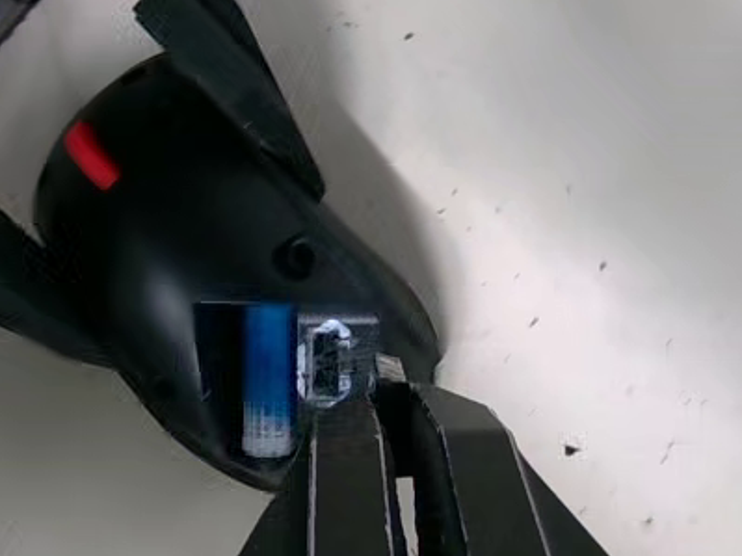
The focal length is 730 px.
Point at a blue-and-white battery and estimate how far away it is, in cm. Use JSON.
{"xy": [268, 389], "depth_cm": 15.0}
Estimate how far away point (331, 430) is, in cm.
8.2
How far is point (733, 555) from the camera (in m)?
0.148
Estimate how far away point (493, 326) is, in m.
0.160
